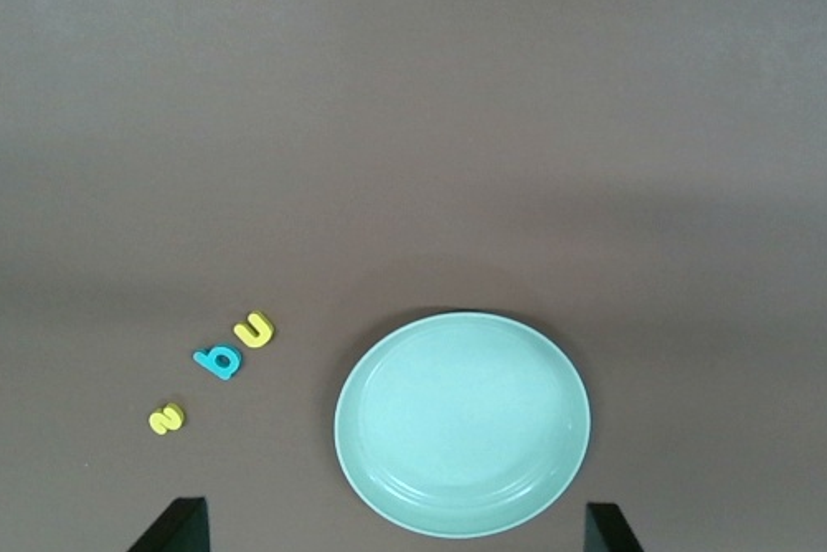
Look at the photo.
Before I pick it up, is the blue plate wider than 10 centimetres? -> Yes.
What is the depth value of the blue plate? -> 51.5 centimetres.
